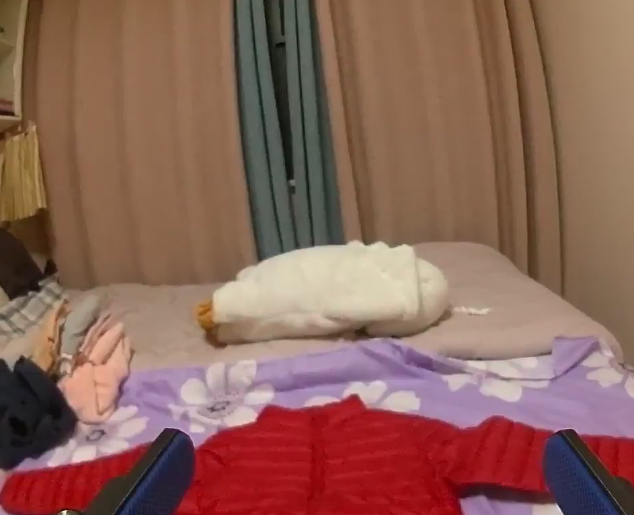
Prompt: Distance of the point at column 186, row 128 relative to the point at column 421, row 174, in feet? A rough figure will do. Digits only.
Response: 3

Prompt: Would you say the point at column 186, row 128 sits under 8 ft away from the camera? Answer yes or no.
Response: yes

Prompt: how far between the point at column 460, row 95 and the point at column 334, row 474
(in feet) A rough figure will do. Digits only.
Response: 4

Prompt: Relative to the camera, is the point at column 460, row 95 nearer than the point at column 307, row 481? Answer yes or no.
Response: no

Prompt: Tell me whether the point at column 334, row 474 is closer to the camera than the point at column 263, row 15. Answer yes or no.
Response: yes

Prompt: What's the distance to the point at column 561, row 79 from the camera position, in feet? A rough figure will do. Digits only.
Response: 4

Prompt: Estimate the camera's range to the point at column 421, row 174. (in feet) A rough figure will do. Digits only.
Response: 5

